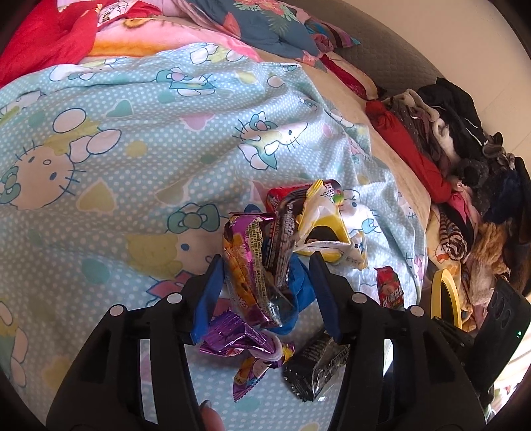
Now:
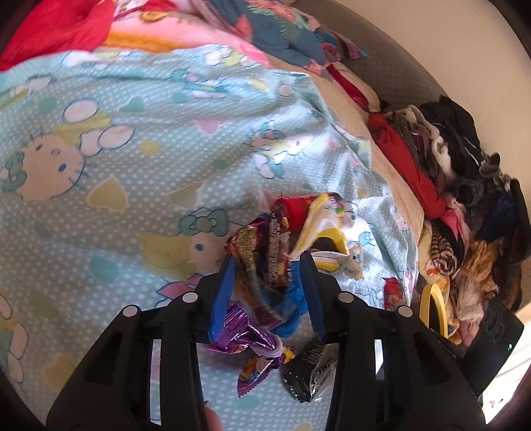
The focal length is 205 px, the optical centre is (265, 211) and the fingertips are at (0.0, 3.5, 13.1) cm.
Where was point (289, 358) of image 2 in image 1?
[288, 357]
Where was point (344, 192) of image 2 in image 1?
[344, 179]
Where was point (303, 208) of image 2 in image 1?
[299, 197]
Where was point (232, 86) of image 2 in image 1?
[219, 81]
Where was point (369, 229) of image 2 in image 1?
[372, 216]
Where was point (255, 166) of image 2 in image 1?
[245, 158]
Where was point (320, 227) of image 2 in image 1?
[315, 215]
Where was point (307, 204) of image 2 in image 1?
[303, 193]
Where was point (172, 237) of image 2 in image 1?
[160, 236]
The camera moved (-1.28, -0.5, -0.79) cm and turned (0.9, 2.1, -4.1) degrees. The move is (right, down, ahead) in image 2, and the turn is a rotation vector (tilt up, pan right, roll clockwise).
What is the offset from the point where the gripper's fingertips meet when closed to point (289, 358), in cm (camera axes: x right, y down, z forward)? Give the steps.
Same point in image 1: (288, 357)
Lens distortion: too large to triangulate
Depth: about 11.2 cm
Right of the camera: about 1.6 cm
Down from the camera: about 10.0 cm
Offset = (right, down, depth) - fingertips = (1.6, 10.0, 11.2) - (0.0, 3.5, 13.1) = (1.6, 6.5, -1.9) cm
Between the fingers? no
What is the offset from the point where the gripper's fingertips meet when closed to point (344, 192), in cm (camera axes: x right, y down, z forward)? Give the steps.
Same point in image 1: (344, 179)
Lens distortion: small
Without the rotation = (344, 179) rotated by (-0.9, -2.1, 4.1) degrees = (337, 188)
Parallax in x = 337 - 344 = -7 px, too small to triangulate
Depth: about 29.9 cm
Right of the camera: about 12.3 cm
Down from the camera: about -3.0 cm
Offset = (right, down, depth) - fingertips = (12.3, -3.0, 29.9) - (0.0, 3.5, 13.1) = (12.3, -6.5, 16.8) cm
Between the fingers? no
